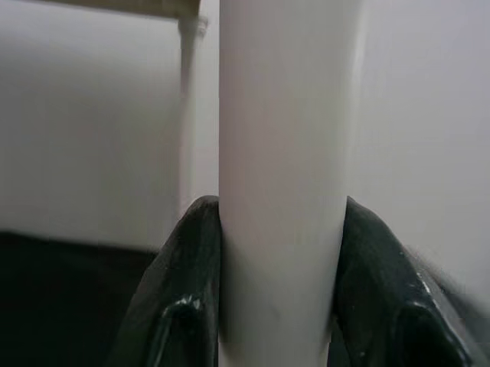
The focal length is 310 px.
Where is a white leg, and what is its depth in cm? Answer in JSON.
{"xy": [286, 53], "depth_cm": 6.1}
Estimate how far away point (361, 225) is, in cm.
7.2
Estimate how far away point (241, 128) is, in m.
0.068
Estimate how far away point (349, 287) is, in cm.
7.0
